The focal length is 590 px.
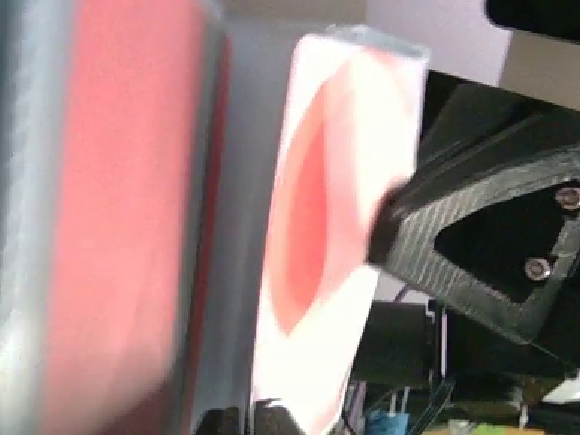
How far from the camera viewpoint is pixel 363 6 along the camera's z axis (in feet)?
1.913

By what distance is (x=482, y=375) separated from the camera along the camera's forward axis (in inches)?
15.51

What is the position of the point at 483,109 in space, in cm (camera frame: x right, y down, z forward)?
(5.4, -3.0, 16.9)

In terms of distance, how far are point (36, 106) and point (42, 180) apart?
0.035ft

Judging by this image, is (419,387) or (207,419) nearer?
(207,419)

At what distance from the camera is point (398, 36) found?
0.672 meters

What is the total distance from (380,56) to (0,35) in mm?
63

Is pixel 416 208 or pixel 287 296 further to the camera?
pixel 416 208

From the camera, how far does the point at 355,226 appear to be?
0.398 ft

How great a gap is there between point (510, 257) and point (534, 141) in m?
0.035

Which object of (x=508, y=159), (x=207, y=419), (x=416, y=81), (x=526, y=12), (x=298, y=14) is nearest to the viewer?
(x=207, y=419)

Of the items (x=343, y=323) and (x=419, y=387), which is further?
(x=419, y=387)

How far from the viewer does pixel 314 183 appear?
10.2cm

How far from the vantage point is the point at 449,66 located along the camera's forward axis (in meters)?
0.673

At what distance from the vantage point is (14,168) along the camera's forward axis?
8.2 centimetres

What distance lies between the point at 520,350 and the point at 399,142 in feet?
1.004

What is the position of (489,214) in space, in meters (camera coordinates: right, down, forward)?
(0.057, -0.001, 0.173)

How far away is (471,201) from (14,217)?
98 millimetres

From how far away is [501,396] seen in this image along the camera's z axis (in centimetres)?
38.9

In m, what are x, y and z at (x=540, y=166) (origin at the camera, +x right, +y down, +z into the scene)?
(0.060, -0.012, 0.145)

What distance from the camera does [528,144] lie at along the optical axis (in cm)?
15.0

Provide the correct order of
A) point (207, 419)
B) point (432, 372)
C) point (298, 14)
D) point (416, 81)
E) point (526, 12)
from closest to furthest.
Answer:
point (207, 419) < point (416, 81) < point (526, 12) < point (298, 14) < point (432, 372)

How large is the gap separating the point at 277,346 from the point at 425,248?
1.82 inches
